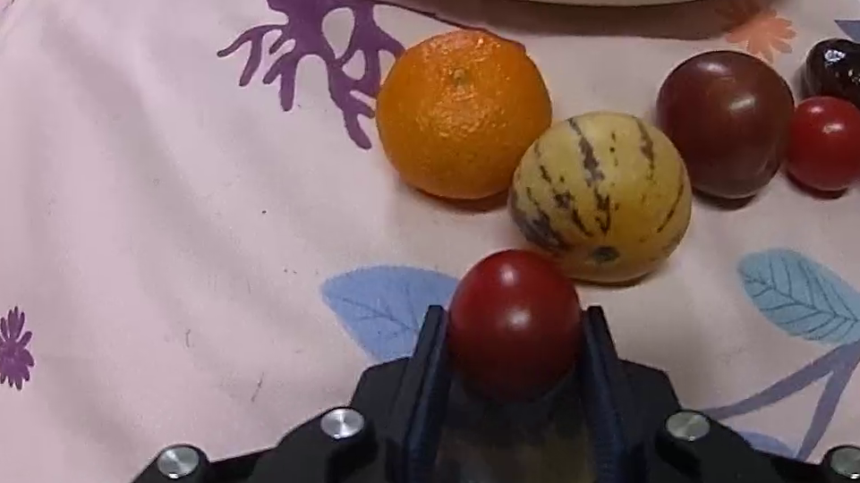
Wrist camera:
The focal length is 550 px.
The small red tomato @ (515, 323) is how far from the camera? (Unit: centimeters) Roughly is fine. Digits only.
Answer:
10
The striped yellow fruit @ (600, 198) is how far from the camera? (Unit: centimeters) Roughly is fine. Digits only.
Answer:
11
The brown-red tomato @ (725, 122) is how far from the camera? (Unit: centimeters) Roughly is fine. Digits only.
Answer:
13
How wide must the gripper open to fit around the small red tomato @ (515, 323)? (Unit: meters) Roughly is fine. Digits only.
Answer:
0.03
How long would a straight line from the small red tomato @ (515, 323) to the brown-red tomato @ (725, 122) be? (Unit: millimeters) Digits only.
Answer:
73
